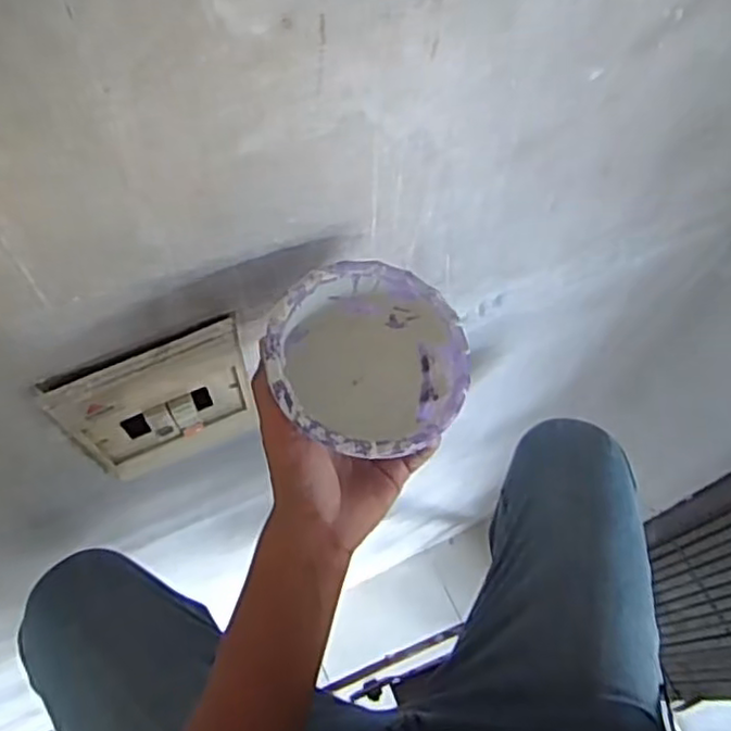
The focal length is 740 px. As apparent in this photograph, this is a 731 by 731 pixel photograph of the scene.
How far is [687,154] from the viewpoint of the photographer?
648mm

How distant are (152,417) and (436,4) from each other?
1.214 feet

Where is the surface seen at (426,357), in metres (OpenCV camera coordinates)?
(0.042, -0.005, 0.516)

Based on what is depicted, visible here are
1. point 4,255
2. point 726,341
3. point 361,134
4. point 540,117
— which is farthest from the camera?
point 726,341

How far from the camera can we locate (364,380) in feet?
1.69

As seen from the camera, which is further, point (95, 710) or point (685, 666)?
point (685, 666)

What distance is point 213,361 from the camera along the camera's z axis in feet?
1.83

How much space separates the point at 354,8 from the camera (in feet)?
1.12

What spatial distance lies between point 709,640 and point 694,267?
746 mm

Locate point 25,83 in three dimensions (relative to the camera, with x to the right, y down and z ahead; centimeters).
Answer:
(-13.8, -11.4, 29.9)

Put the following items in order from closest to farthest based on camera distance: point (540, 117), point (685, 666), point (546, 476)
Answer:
point (540, 117) → point (546, 476) → point (685, 666)

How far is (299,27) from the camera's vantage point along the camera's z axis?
335 mm

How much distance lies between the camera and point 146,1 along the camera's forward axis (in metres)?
0.29

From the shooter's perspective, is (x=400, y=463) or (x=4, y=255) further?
(x=400, y=463)

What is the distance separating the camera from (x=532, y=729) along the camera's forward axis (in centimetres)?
60.4

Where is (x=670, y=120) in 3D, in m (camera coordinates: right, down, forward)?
(0.240, -0.193, 0.579)

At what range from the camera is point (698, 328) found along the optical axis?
1.00m

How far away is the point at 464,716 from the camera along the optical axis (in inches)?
23.84

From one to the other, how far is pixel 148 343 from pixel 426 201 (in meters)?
0.22

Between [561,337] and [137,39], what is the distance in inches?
29.99

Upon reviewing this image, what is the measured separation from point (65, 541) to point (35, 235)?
1.655 feet

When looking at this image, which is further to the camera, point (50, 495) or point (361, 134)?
point (50, 495)

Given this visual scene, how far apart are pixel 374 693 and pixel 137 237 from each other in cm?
51.4
